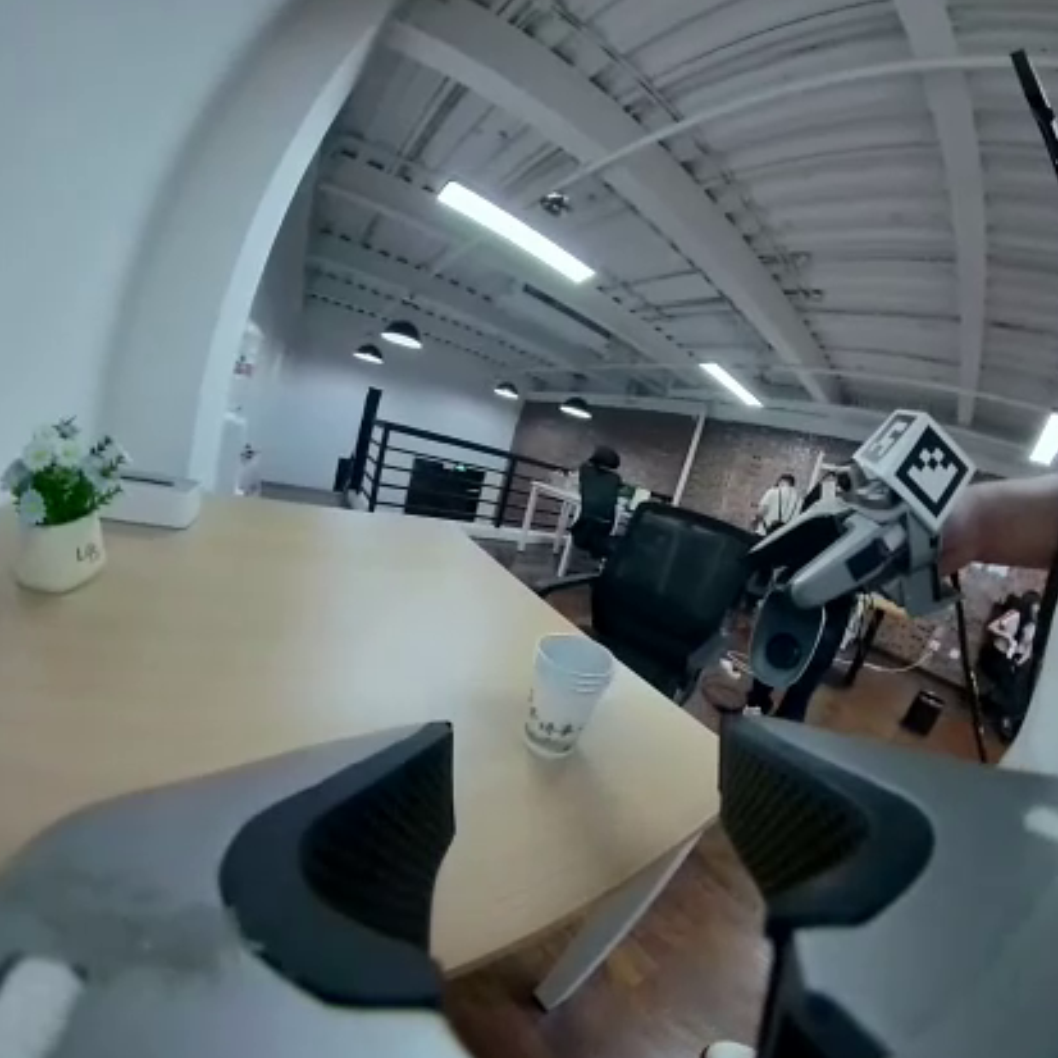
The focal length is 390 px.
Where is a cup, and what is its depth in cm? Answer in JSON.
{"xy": [564, 700], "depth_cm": 31.9}
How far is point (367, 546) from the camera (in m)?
0.747
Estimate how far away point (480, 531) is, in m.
4.550
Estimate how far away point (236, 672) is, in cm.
29.9
